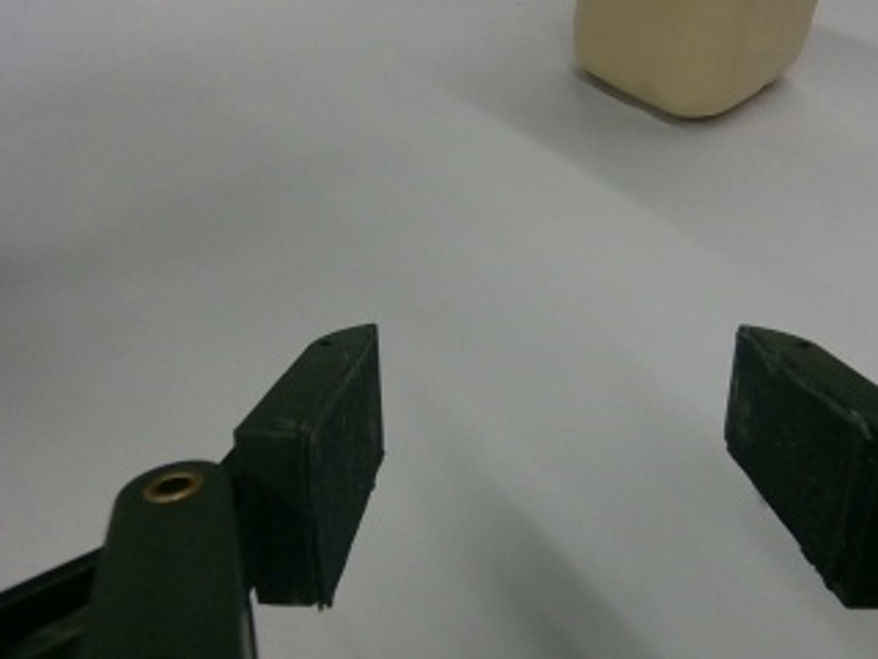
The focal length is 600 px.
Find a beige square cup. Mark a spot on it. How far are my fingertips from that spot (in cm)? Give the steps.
Where the fingertips would meet: pixel (551, 363), depth: about 11.2 cm
Beige square cup: pixel (687, 53), depth: about 22.7 cm
Forward = object depth - fingertip depth = 22.7 - 11.2 = 11.5 cm
Right of the fingertips: about 6.1 cm
Down from the fingertips: about -11.2 cm
Total distance = sqrt(forward^2 + right^2 + down^2) = sqrt(11.5^2 + 6.1^2 + (-11.2)^2) = 17.2 cm
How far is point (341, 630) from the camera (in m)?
0.132
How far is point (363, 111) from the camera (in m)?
0.268
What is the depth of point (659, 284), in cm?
19.6
